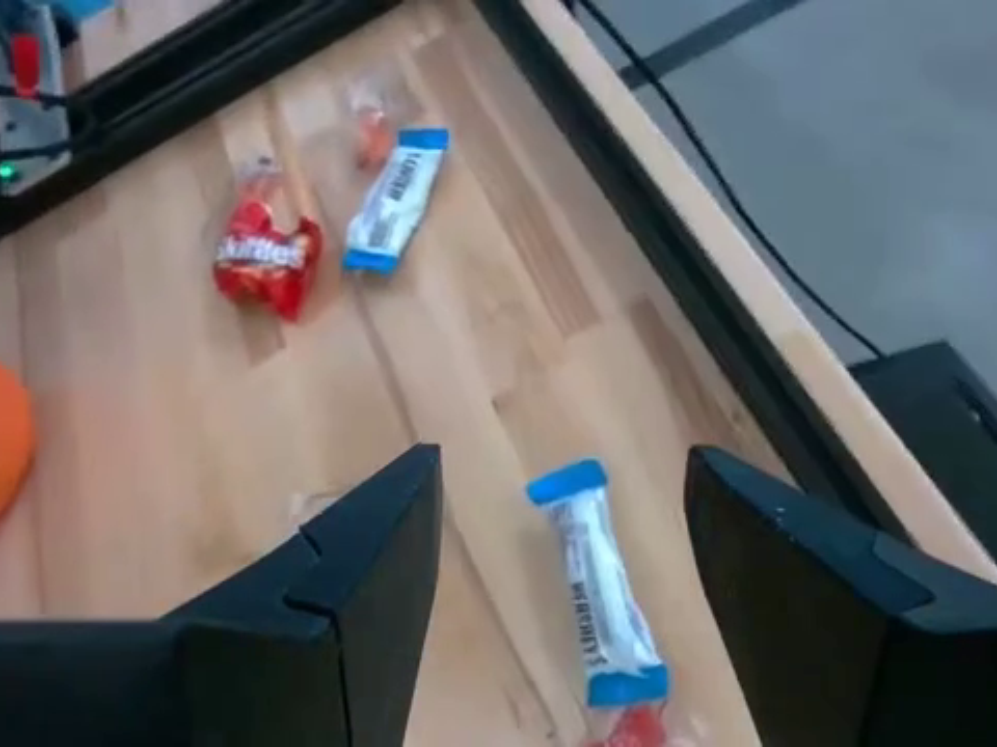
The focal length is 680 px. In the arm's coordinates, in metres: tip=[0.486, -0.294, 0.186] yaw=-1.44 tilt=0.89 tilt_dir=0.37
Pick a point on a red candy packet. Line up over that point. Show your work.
Red candy packet: pixel (264, 268)
Going straight down, the gripper lands at: (672, 628)
Offset right in the picture: about -0.187 m
Offset up in the picture: about 0.178 m
Picture right, in the arm's axes = (cos(yaw), sin(yaw)) = (cos(-1.44), sin(-1.44)) = (0.130, -0.991)
Picture up, in the arm's axes = (-sin(yaw), cos(yaw)) = (0.991, 0.130)
Move = offset right * picture right + offset up * picture up = -0.187 * (0.130, -0.991) + 0.178 * (0.991, 0.130) = (0.152, 0.208) m
New position = tip + move = (0.486, -0.294) + (0.152, 0.208) = (0.638, -0.086) m
Distance to move = sqrt(0.152^2 + 0.208^2) = 0.258 m
Lined up to begin with (within 0.02 m)? 0.258 >= 0.02, so no
